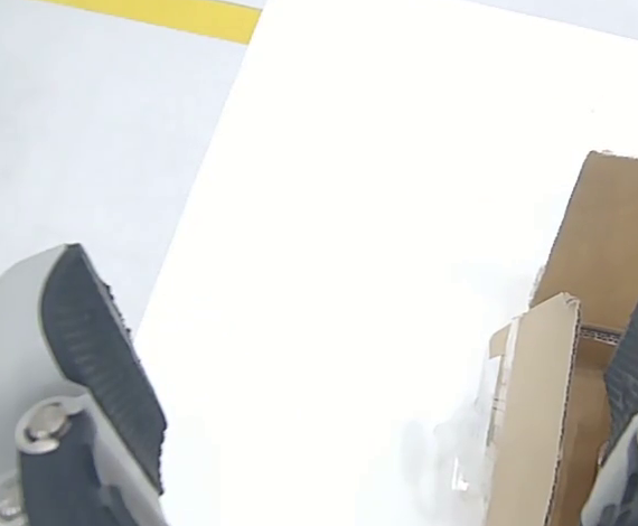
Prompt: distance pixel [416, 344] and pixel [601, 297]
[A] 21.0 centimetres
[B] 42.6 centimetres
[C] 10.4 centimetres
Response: A

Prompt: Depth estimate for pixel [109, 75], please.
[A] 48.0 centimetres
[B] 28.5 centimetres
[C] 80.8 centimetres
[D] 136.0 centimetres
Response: D

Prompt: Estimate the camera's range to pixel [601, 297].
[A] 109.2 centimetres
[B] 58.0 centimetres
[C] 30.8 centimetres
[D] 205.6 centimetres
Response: C

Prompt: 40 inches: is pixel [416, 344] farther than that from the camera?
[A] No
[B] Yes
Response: A

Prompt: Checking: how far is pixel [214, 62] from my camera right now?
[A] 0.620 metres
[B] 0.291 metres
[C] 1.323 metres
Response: C

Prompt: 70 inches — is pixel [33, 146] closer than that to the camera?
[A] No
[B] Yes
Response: B

